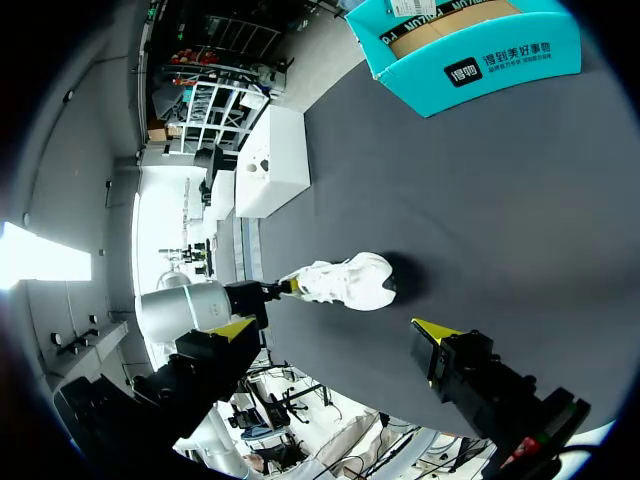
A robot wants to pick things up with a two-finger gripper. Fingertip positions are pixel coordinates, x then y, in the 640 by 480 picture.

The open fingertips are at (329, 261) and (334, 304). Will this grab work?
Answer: Yes

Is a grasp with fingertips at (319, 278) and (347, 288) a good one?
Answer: No

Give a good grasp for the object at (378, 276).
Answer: [[332, 260], [338, 304]]

